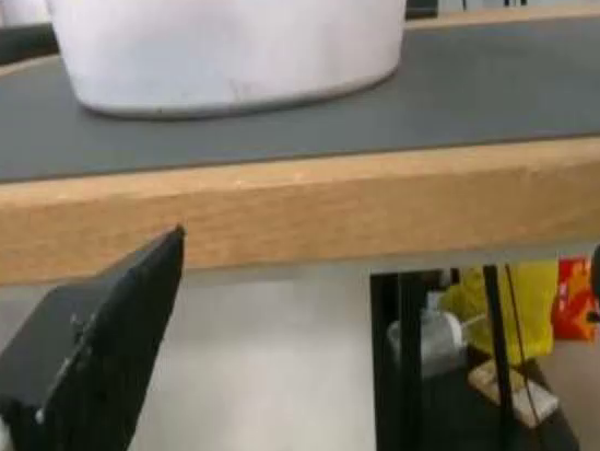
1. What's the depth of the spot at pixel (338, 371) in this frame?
100.4 centimeters
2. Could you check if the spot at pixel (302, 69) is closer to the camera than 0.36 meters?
yes
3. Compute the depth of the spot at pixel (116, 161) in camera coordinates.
21.4 centimeters
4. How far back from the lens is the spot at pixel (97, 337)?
9.3 centimeters
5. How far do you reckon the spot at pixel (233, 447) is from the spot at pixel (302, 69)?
89.2 centimeters
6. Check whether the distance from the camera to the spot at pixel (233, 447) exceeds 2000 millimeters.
no
